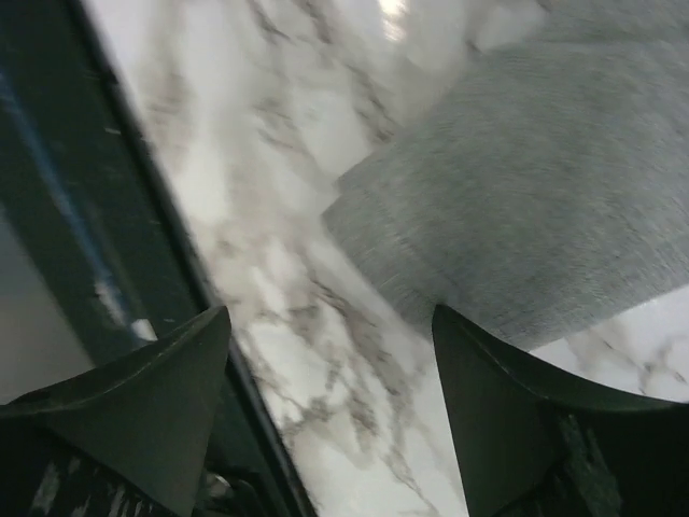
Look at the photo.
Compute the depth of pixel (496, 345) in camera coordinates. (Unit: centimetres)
Seen from the camera, pixel (496, 345) lies at a depth of 10.4 cm.
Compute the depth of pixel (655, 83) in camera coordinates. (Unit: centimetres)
Seen from the camera, pixel (655, 83) lies at a depth of 11.4 cm.
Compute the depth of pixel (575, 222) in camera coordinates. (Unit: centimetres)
Seen from the camera, pixel (575, 222) lies at a depth of 13.5 cm.
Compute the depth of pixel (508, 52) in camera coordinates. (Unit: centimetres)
Seen from the camera, pixel (508, 52) lies at a depth of 12.6 cm.
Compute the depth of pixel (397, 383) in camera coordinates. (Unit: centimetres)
Seen from the camera, pixel (397, 383) lies at a depth of 20.4 cm.
